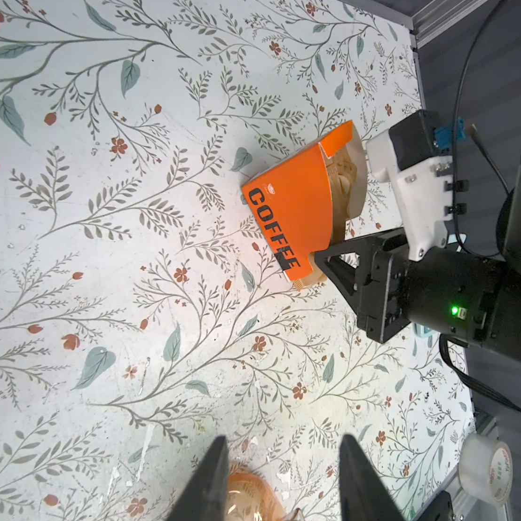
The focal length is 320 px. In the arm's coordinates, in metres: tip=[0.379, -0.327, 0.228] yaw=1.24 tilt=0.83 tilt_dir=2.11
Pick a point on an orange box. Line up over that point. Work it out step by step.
Orange box: pixel (295, 211)
Where the gripper would land: (131, 369)
Gap right in the picture ≈ 0.120 m
Gap up in the picture ≈ 0.131 m
Picture right, in the arm's axes = (cos(yaw), sin(yaw)) = (cos(1.24), sin(1.24)) = (0.325, 0.946)
Picture up, in the arm's axes = (-sin(yaw), cos(yaw)) = (-0.946, 0.325)
Move = gap right * picture right + gap up * picture up = 0.120 * (0.325, 0.946) + 0.131 * (-0.946, 0.325) = (-0.085, 0.156) m
Goal = tip + move = (0.379, -0.327) + (-0.085, 0.156) = (0.294, -0.171) m
Length of the move = sqrt((-0.085)^2 + 0.156^2) = 0.178 m
Already lined up (within 0.02 m)? 0.178 >= 0.02, so no
